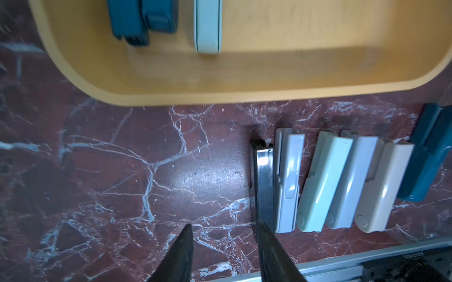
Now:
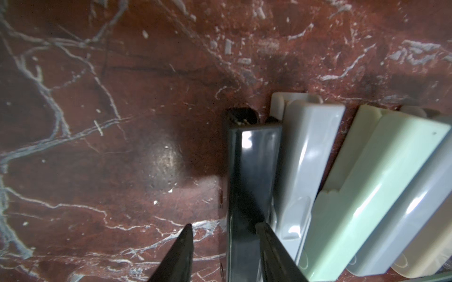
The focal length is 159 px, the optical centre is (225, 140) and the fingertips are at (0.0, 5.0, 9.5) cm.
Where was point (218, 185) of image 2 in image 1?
[249, 177]
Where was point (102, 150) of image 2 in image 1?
[198, 159]
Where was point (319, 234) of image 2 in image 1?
[307, 202]
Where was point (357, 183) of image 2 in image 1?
[320, 170]
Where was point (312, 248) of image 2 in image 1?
[305, 212]
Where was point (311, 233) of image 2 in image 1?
[304, 201]
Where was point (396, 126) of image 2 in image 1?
[330, 141]
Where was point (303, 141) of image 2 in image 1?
[289, 150]
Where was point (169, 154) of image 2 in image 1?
[228, 160]
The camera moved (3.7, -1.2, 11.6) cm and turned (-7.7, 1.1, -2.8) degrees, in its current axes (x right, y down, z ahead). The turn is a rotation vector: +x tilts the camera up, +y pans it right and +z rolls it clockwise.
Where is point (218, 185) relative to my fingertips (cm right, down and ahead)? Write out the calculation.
In image 1: (249, 177)
Lens distortion: small
Without the rotation = (249, 177) rotated by (7.7, -1.1, 2.8) degrees = (244, 156)
Disparity in y = 156 - 185 = -29 px
Pixels from centre = 156 - 140 = 16 px
Depth = (focal length × move down - pixels from centre × move ahead) / disparity = (159 × (-1.2) - 16 × 11.6) / (-29) = (-190.8 - 185.6) / (-29) = -376.4 / (-29) = 13.0 cm
Right of the camera ≈ -0.6 cm
Down from the camera ≈ 3.5 cm
From the fingertips = (right, down, depth) - fingertips = (-0.6, 3.5, 13.0) - (0.0, 5.0, 9.5) = (-0.6, -1.5, 3.5) cm
Would the fingertips close on that exact spot? no
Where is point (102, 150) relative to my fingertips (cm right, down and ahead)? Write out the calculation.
In image 1: (198, 159)
Lens distortion: small
Without the rotation = (198, 159) rotated by (7.7, -1.1, 2.8) degrees = (195, 136)
Disparity in x = 195 - 102 = 93 px
Pixels from centre = 195 - 225 = -30 px
Depth = (focal length × move right - pixels from centre × move ahead) / disparity = (159 × 3.7 - (-30) × 11.6) / 93 = (588.3 - (-348)) / 93 = 936.3 / 93 = 10.1 cm
Right of the camera = (x - centre x) × depth / focal length = (102 - 225) × 10.1 / 159 = -7.8 cm
Down from the camera = (y - centre y) × depth / focal length = (150 - 140) × 10.1 / 159 = 0.6 cm
From the fingertips = (right, down, depth) - fingertips = (-7.8, 0.6, 10.1) - (0.0, 5.0, 9.5) = (-7.8, -4.4, 0.6) cm
Would the fingertips close on that exact spot? no
